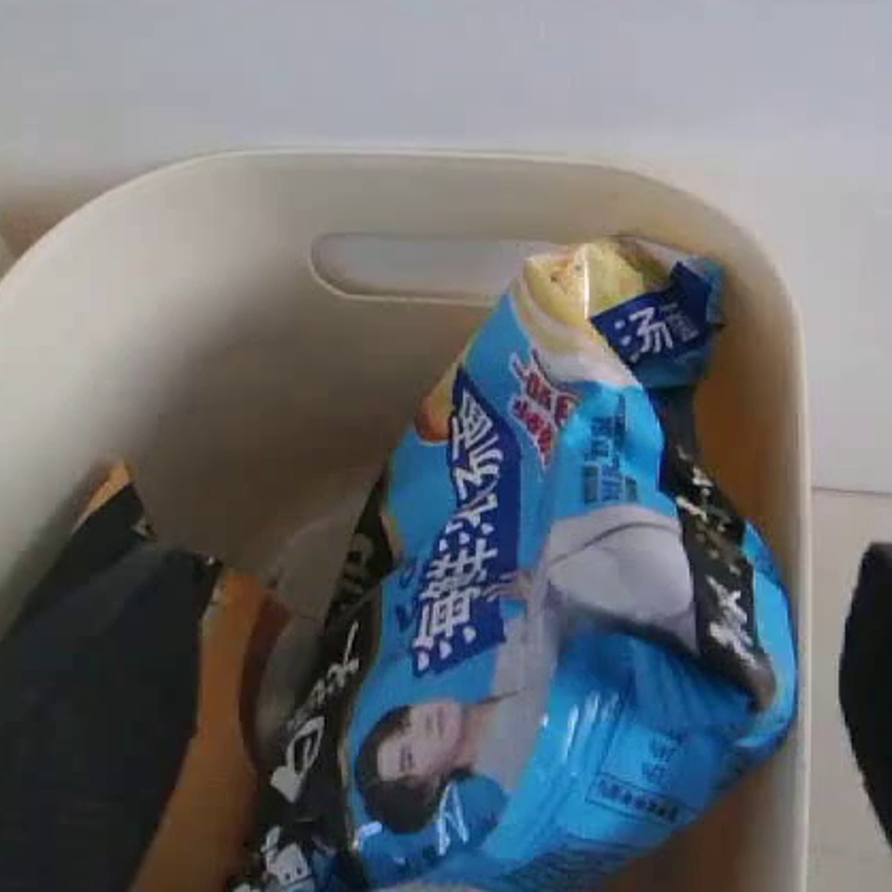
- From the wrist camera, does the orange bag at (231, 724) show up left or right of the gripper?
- left
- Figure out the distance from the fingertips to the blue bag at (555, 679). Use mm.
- 43 millimeters
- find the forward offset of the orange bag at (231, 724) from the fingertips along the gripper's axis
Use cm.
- 8.7 centimeters
